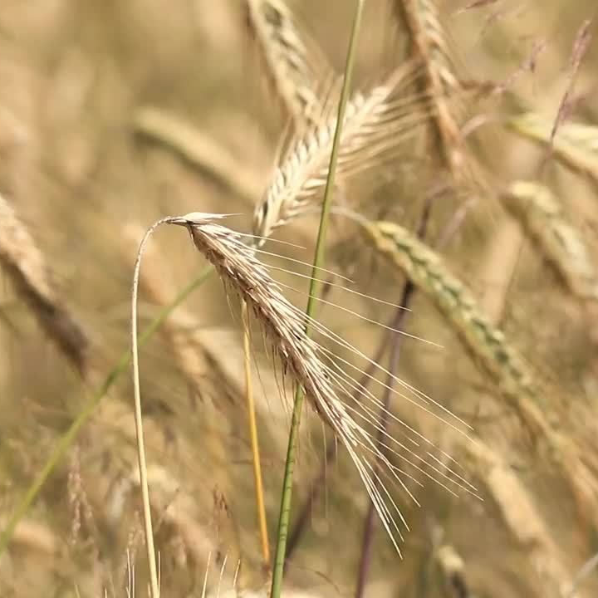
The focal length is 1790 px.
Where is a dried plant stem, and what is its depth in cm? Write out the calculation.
Pixel: (255, 443)
Endpoints: (240, 300), (267, 572)
Span in the image = √((267 − 240)² + (572 − 300)²) = 273 px
True span ≈ 9.3 cm
Depth = focal length × true span ÷ span in the image = 1790 × 9.3 ÷ 273 = 61.0 cm
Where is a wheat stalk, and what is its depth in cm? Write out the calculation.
Pixel: (311, 364)
Endpoints: (200, 214), (404, 523)
Span in the image = √((404 − 200)² + (523 − 214)²) = 370 px
True span ≈ 11.2 cm
Depth = focal length × true span ÷ span in the image = 1790 × 11.2 ÷ 370 = 54.2 cm
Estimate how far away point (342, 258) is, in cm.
72.5
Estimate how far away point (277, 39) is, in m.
0.72
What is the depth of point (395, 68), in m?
0.72
